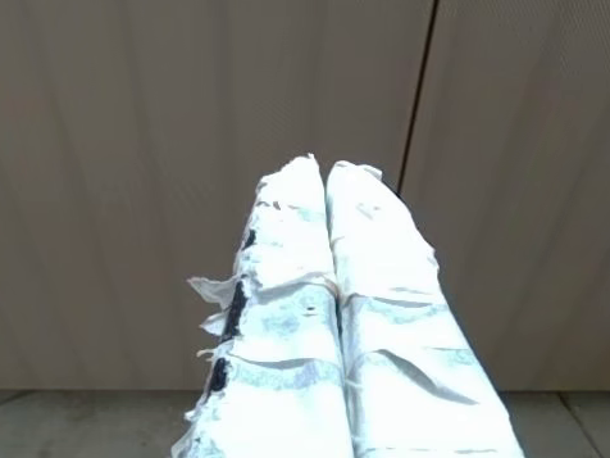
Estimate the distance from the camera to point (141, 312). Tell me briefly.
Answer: Maybe 62.1 cm.
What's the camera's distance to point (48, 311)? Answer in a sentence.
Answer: I'd say 61.4 cm.
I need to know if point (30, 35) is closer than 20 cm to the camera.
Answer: No
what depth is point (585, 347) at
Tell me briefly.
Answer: Approximately 68.8 cm.
